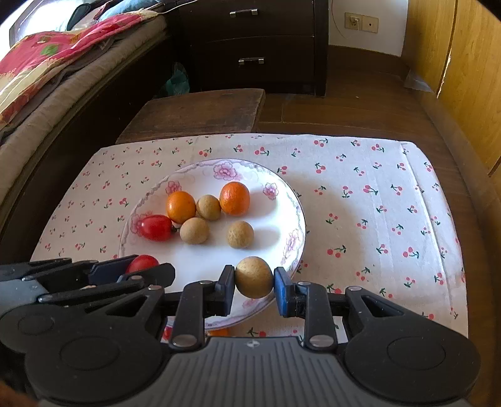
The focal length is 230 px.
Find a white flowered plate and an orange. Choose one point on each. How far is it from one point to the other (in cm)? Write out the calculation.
White flowered plate: pixel (275, 215), depth ≈ 23.2 cm
Orange: pixel (234, 197), depth ≈ 22.7 cm
Offset in the image plane ≈ 4.5 cm
Depth offset = 23.2 - 22.7 = 0.5 cm
Straight-line distance = √(offset in the image plane² + depth offset²) = √(4.5² + 0.5²) = 4.5 cm
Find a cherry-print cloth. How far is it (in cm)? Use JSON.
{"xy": [381, 232], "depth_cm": 21.6}
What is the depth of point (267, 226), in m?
0.232
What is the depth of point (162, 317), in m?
0.081
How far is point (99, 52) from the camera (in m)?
0.377
